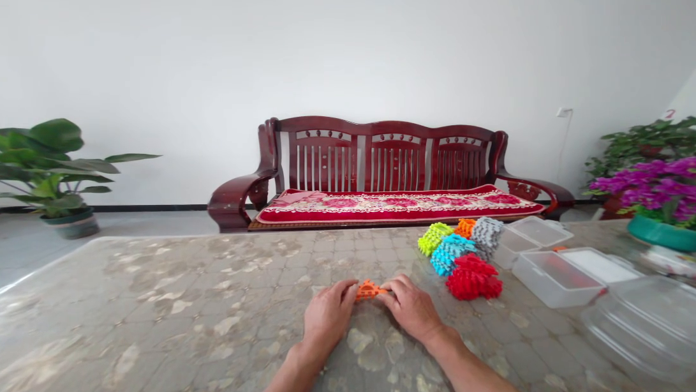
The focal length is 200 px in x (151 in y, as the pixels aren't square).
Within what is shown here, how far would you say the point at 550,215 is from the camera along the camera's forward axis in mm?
1023

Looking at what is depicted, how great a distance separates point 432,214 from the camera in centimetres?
99.9

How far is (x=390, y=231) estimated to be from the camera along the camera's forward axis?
67.5 cm

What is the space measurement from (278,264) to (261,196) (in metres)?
0.79

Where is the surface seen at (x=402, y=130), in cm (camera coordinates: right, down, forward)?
(38.8, -60.9, 132.2)

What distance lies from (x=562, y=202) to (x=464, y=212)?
593 mm

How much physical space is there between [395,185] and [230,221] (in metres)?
0.99

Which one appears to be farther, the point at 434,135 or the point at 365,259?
the point at 434,135

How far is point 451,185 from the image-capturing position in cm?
145.9

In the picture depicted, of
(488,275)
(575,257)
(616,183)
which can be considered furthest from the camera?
(616,183)

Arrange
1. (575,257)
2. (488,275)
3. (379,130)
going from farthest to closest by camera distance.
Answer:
(379,130) → (575,257) → (488,275)

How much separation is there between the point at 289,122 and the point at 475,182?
1.47m

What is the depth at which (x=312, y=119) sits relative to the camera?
4.240 ft

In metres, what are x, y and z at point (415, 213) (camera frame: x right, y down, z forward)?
(0.348, 0.121, 1.003)

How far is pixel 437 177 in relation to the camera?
1423mm

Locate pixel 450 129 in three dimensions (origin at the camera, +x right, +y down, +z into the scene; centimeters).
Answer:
(75.6, -64.5, 132.6)

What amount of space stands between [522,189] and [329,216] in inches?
50.48

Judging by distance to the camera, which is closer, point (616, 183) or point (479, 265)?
point (479, 265)

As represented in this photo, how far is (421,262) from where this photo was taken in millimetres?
537

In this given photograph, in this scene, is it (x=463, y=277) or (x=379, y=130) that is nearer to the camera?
(x=463, y=277)

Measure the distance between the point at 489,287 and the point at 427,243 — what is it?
18.2 centimetres

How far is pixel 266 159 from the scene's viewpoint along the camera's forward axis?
4.428 feet

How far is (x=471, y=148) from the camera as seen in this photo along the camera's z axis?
1367 mm
